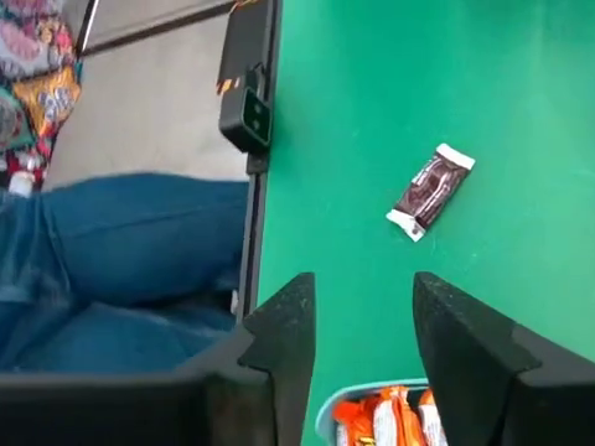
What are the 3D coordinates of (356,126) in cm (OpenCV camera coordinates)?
(5.4, -8.8, 36.6)

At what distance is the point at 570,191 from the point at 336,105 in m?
0.213

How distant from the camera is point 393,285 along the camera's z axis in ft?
0.995

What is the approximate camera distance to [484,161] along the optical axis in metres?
0.306

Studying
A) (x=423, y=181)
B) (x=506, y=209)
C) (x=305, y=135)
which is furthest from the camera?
(x=305, y=135)

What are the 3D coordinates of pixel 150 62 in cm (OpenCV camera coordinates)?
(-72.1, -79.5, 205.0)

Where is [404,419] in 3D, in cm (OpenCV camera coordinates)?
(5.8, 10.6, 21.3)

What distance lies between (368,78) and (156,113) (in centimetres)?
170.0

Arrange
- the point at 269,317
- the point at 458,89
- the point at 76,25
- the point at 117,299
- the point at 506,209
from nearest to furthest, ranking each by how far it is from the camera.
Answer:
the point at 269,317, the point at 506,209, the point at 458,89, the point at 117,299, the point at 76,25

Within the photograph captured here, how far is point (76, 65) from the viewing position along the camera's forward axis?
7.578ft

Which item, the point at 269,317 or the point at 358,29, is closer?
the point at 269,317

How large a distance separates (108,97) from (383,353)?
2.184m

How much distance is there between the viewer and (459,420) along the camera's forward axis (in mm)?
82

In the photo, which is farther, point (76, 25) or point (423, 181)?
point (76, 25)

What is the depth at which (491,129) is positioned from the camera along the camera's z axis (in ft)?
1.024

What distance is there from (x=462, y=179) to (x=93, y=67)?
242.3cm

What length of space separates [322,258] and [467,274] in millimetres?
115

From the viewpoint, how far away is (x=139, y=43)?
2147mm

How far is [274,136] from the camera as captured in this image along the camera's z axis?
0.403m

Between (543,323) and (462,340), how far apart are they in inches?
8.75

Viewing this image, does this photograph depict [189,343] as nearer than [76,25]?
Yes

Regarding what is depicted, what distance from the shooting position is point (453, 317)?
0.268ft

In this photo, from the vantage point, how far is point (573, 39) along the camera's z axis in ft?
1.009
